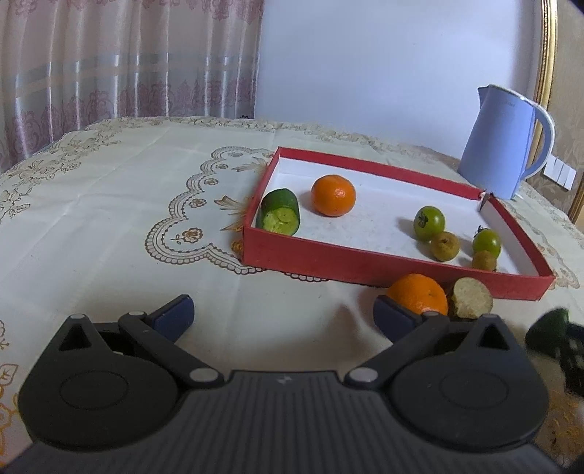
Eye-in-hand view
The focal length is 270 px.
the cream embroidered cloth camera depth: 230 mm
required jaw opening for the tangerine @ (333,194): 44 mm
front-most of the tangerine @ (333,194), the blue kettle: The tangerine
